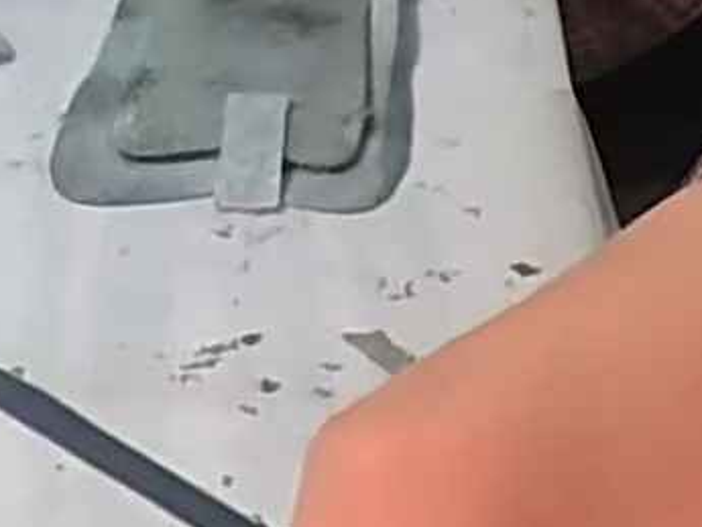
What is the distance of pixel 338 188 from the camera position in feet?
1.21

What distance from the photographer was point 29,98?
405 mm

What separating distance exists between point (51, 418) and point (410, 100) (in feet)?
0.52

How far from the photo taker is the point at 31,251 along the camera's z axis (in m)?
0.35

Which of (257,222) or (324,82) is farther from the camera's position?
(324,82)

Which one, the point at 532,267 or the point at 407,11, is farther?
the point at 407,11

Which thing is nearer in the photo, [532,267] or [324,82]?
[532,267]

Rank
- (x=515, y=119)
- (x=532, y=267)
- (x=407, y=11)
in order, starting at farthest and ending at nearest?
1. (x=407, y=11)
2. (x=515, y=119)
3. (x=532, y=267)

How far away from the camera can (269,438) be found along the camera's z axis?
29.6cm

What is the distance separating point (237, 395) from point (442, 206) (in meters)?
0.09

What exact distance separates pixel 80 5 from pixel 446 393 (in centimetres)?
32.5

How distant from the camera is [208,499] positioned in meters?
0.28

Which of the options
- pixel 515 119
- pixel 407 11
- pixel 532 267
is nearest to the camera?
pixel 532 267

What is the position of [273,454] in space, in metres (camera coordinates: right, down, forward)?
(-0.017, 0.042, 0.292)

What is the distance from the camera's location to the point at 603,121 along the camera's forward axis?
102.0cm

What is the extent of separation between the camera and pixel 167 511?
280 mm

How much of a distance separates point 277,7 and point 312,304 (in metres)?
0.15

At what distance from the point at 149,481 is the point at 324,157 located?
0.12 meters

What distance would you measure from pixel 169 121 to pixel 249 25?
64mm

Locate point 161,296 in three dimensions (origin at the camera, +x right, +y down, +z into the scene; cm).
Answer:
(-4.7, 0.8, 33.1)

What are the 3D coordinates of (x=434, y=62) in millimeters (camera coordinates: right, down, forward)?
(27, -64, 424)

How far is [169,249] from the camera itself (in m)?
0.35

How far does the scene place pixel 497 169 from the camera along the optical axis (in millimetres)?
379
